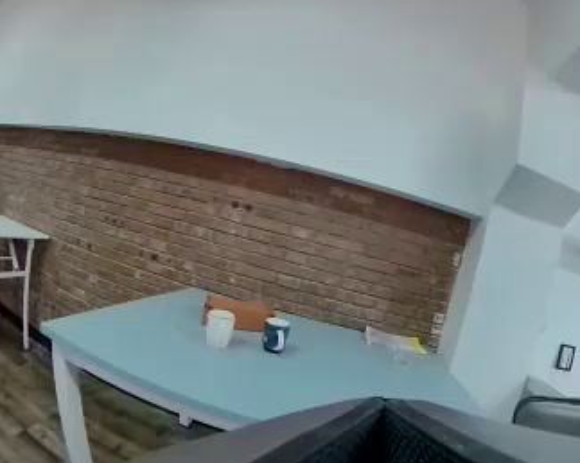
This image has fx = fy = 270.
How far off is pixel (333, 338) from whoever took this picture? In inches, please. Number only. 39.7
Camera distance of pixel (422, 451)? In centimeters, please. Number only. 5.9
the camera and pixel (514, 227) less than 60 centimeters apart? no
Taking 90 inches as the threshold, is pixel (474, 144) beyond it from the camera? no
